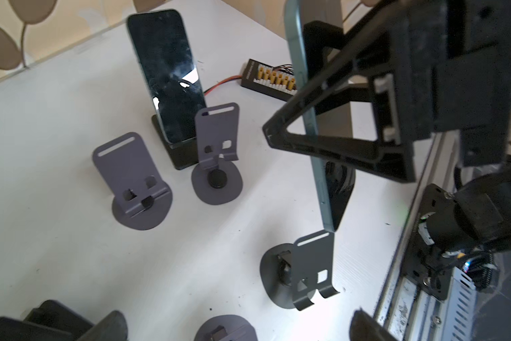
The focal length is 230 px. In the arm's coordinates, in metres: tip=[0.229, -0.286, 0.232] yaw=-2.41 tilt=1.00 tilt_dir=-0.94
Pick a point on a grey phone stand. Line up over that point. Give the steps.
Grey phone stand: pixel (313, 270)
Spot straight below the gripper: (212, 329)
Offset right in the picture: about 0.109 m
Offset up in the picture: about 0.055 m
Picture right, in the arm's axes = (cos(yaw), sin(yaw)) = (cos(-2.41), sin(-2.41)) = (-0.744, -0.668)
Picture up, in the arm's axes = (-sin(yaw), cos(yaw)) = (0.668, -0.744)
Move = offset right * picture right + offset up * picture up = 0.109 * (-0.744, -0.668) + 0.055 * (0.668, -0.744) = (-0.044, -0.114) m
Target = tip + move = (0.229, -0.286) + (-0.044, -0.114) = (0.185, -0.400) m
Length of the move = sqrt((-0.044)^2 + (-0.114)^2) = 0.122 m
Already lined up (within 0.02 m)? 0.122 >= 0.02, so no
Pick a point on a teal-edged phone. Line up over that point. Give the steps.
Teal-edged phone: pixel (321, 181)
Spot straight below the gripper: (212, 329)
Offset right in the picture: about 0.055 m
Offset up in the picture: about 0.076 m
Picture right, in the arm's axes = (cos(yaw), sin(yaw)) = (cos(-2.41), sin(-2.41)) = (-0.744, -0.668)
Picture up, in the arm's axes = (-sin(yaw), cos(yaw)) = (0.668, -0.744)
Move = offset right * picture right + offset up * picture up = 0.055 * (-0.744, -0.668) + 0.076 * (0.668, -0.744) = (0.010, -0.093) m
Target = tip + move = (0.229, -0.286) + (0.010, -0.093) = (0.239, -0.379) m
Length of the move = sqrt(0.010^2 + (-0.093)^2) = 0.094 m
Already lined up (within 0.02 m)? 0.094 >= 0.02, so no
